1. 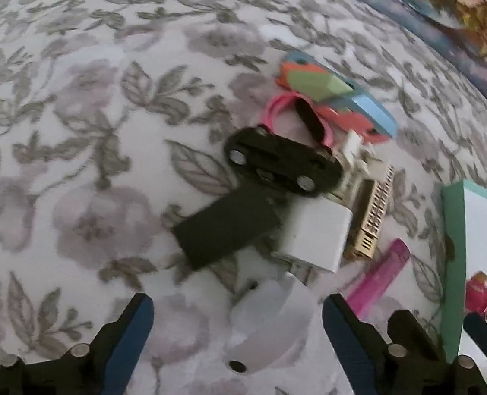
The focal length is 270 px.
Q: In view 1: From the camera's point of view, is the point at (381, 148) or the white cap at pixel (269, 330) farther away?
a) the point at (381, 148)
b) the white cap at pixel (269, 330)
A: a
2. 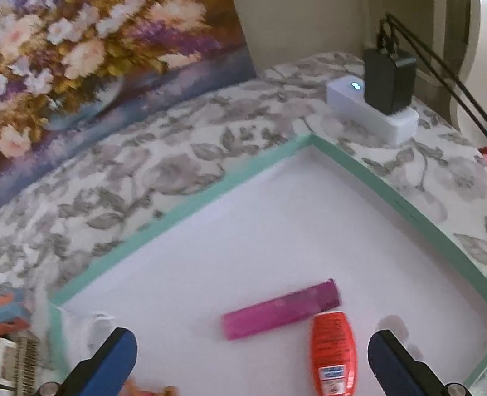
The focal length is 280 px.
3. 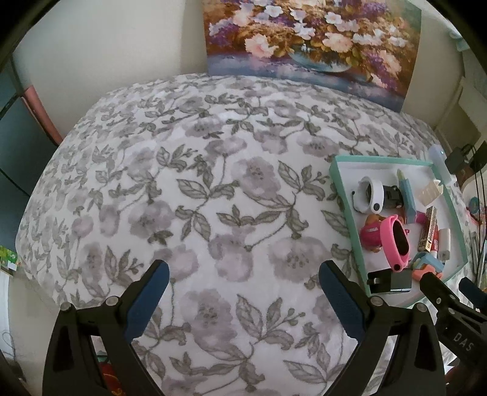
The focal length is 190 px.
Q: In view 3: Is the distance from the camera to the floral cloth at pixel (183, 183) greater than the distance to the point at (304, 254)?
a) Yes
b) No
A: a
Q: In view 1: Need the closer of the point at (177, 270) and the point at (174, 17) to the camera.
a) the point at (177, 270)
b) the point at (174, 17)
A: a
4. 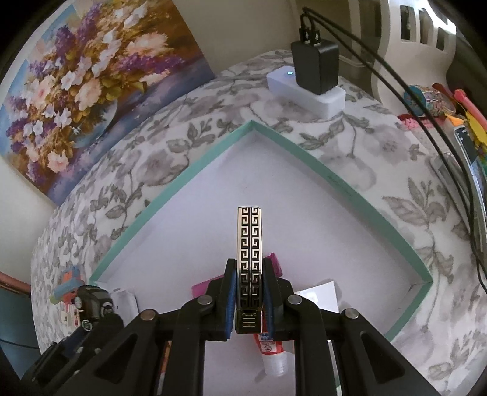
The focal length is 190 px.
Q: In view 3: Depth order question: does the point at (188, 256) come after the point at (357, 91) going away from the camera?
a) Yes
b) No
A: b
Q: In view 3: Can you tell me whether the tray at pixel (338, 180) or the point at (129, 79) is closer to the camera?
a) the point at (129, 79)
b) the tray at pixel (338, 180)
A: b
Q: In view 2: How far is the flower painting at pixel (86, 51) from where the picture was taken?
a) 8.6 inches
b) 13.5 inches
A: b
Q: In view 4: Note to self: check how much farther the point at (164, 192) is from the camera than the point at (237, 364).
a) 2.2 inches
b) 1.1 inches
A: a
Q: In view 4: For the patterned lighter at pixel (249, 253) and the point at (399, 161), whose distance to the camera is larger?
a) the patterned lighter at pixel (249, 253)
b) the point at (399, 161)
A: b
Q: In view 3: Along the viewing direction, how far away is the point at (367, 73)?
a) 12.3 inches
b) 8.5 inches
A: a
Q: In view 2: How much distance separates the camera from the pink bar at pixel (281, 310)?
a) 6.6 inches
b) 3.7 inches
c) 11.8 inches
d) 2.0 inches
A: a
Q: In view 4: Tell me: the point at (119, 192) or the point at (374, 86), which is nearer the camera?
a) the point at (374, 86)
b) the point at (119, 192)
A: a
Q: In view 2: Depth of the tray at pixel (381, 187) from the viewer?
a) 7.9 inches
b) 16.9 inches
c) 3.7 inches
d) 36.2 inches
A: a
